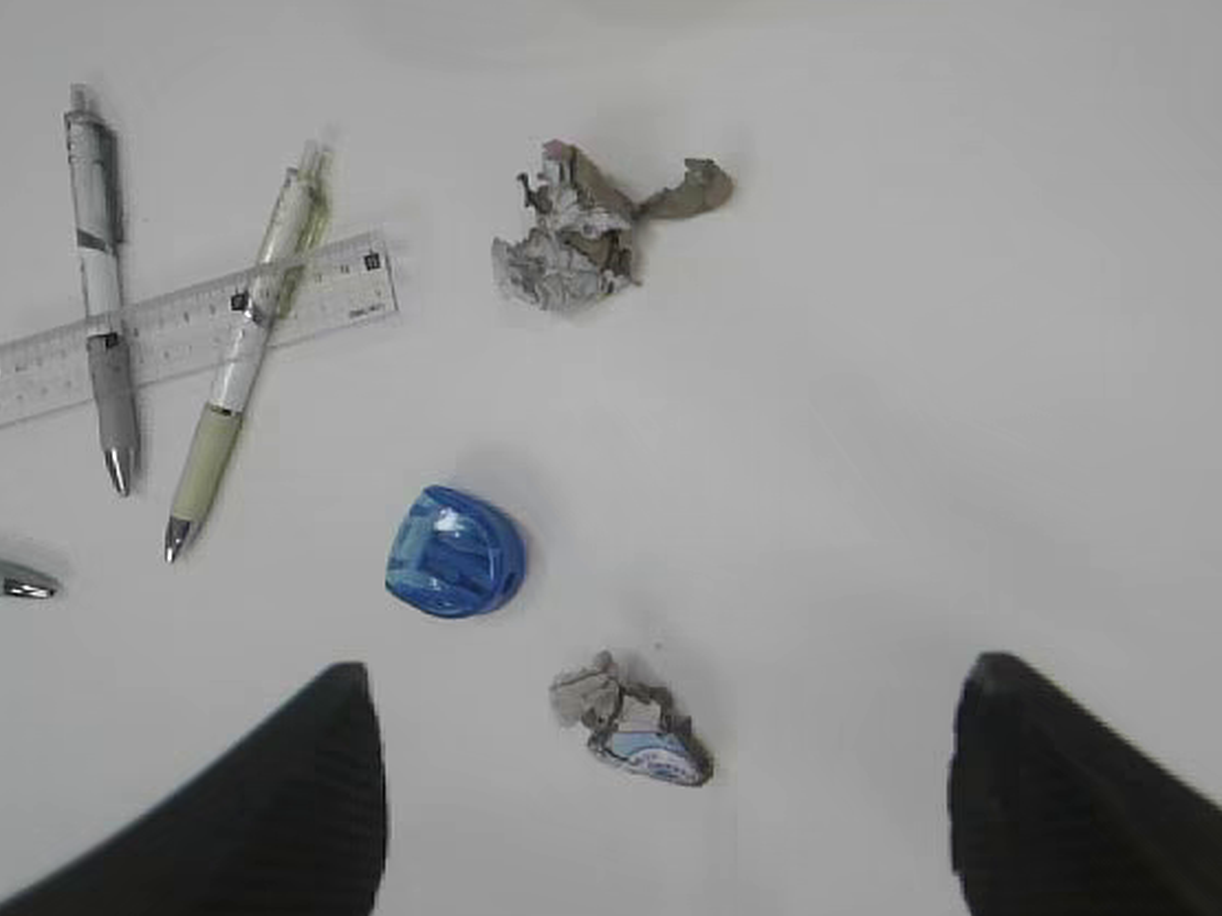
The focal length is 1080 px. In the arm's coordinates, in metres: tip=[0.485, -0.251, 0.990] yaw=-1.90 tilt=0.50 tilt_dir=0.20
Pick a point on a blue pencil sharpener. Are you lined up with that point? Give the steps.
Blue pencil sharpener: pixel (459, 553)
Spot straight below the gripper: (831, 545)
Offset right in the image ~ -0.112 m
Offset up in the image ~ -0.002 m
Image right, in the arm's axes = (cos(yaw), sin(yaw)) = (cos(-1.90), sin(-1.90)) = (-0.323, -0.946)
Image up, in the arm's axes = (-sin(yaw), cos(yaw)) = (0.946, -0.323)
Move = offset right * image right + offset up * image up = -0.112 * (-0.323, -0.946) + (-0.002) * (0.946, -0.323) = (0.034, 0.107) m
New position = tip + move = (0.485, -0.251) + (0.034, 0.107) = (0.519, -0.144) m
Length of the move = sqrt(0.034**2 + 0.107**2) = 0.112 m
Lined up (within 0.02 m)? 0.112 >= 0.02, so no
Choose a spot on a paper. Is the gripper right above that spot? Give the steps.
Paper: pixel (571, 260)
Spot straight below the gripper: (831, 545)
Offset right in the image ~ -0.080 m
Offset up in the image ~ 0.088 m
Image right, in the arm's axes = (cos(yaw), sin(yaw)) = (cos(-1.90), sin(-1.90)) = (-0.323, -0.946)
Image up, in the arm's axes = (-sin(yaw), cos(yaw)) = (0.946, -0.323)
Move = offset right * image right + offset up * image up = -0.080 * (-0.323, -0.946) + 0.088 * (0.946, -0.323) = (0.109, 0.047) m
New position = tip + move = (0.485, -0.251) + (0.109, 0.047) = (0.594, -0.204) m
Length of the move = sqrt(0.109**2 + 0.047**2) = 0.119 m
Lined up (within 0.02 m)? 0.119 >= 0.02, so no
